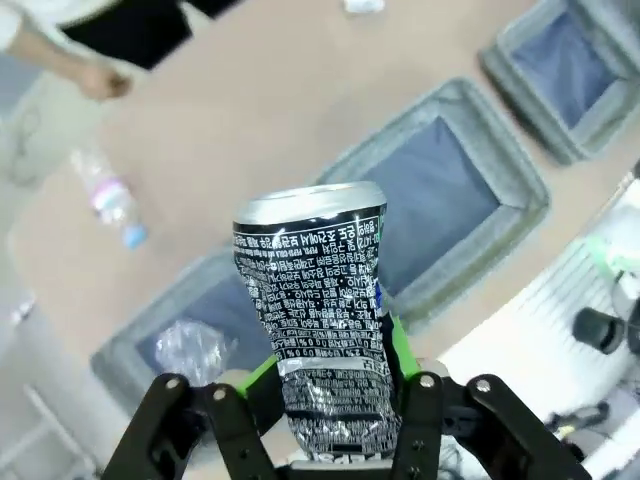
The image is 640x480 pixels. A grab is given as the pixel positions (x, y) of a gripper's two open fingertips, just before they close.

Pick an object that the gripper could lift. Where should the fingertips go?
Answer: [[89, 204], [134, 170]]

